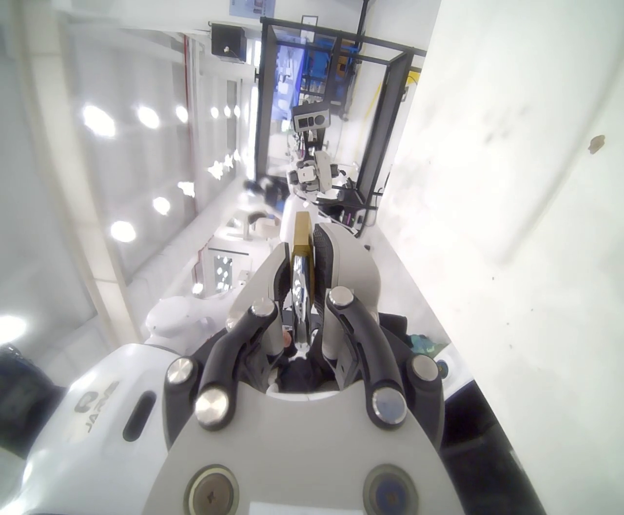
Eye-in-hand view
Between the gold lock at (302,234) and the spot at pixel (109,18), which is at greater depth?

The spot at pixel (109,18)

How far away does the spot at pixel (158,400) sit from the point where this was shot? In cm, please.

34.7 cm

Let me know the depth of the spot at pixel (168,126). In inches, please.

164.8 in

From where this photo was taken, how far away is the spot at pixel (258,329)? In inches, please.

3.2 in

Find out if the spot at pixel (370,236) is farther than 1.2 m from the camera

Yes

